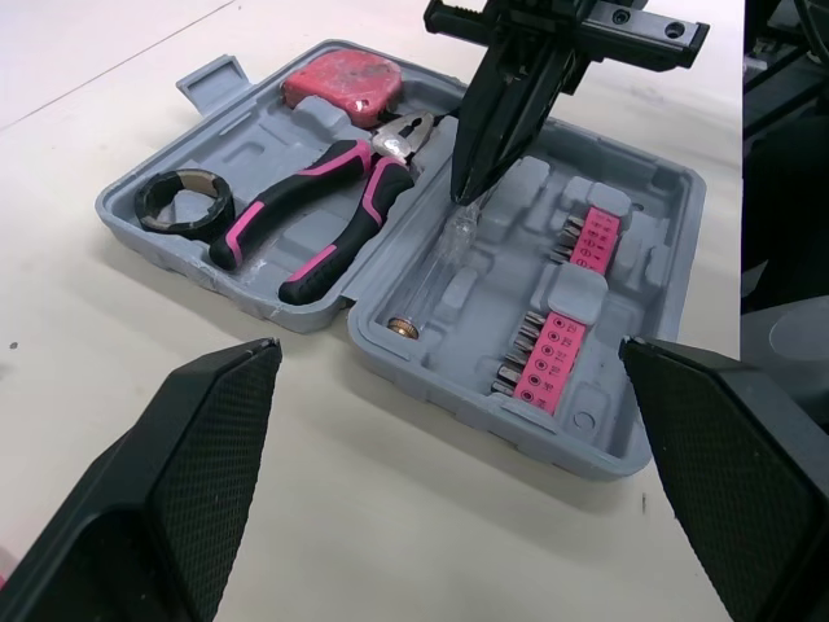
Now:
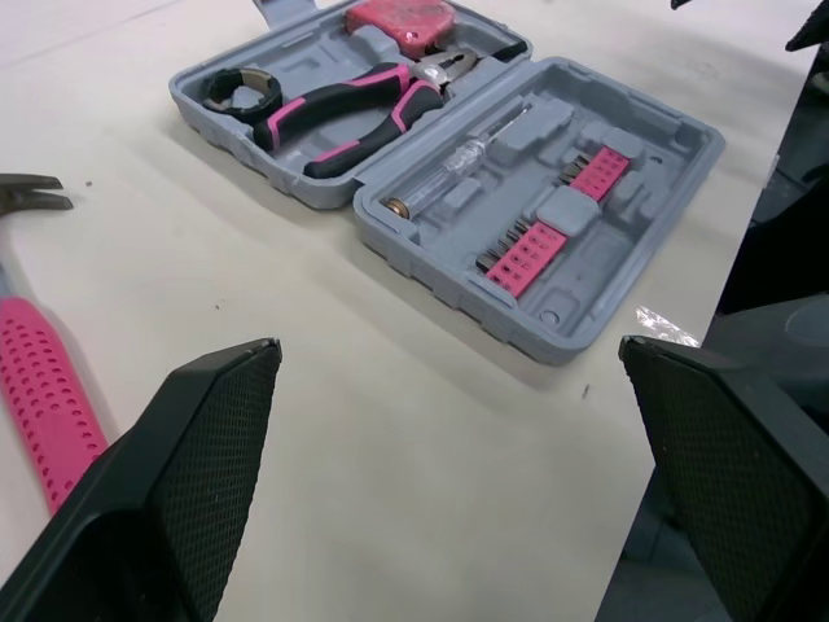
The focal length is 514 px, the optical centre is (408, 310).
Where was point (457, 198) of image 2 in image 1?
[457, 297]
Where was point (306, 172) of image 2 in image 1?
[283, 296]
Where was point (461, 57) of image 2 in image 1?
[419, 121]
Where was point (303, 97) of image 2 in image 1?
[260, 200]
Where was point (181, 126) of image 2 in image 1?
[117, 247]
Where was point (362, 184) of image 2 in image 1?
[352, 302]
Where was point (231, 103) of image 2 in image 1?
[173, 212]
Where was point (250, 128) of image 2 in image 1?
[205, 247]
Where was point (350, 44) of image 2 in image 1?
[294, 119]
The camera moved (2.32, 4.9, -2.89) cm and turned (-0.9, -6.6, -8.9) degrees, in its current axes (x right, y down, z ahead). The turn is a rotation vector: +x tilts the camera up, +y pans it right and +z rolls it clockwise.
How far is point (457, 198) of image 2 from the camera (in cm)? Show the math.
Match in image 1: (457, 297)
Lens distortion: small
Without the rotation = (457, 297) rotated by (0.9, 6.6, 8.9) degrees = (520, 301)
Disparity in y = 301 - 198 = 103 px
Pixels from centre = 301 - 310 = -9 px
Depth = (focal length · move down - pixels from centre · move ahead) / disparity = (514 · 4.9 - (-9) · (-2.89)) / 103 = (2518.6 - 26.01) / 103 = 2492.59 / 103 = 24.2 cm
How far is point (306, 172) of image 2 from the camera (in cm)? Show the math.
Match in image 1: (283, 296)
Lens distortion: small
Without the rotation = (283, 296) rotated by (0.9, 6.6, 8.9) degrees = (348, 274)
Disparity in y = 274 - 172 = 102 px
Pixels from centre = 274 - 310 = -36 px
Depth = (focal length · move down - pixels from centre · move ahead) / disparity = (514 · 4.9 - (-36) · (-2.89)) / 102 = (2518.6 - 104.04) / 102 = 2414.56 / 102 = 23.7 cm
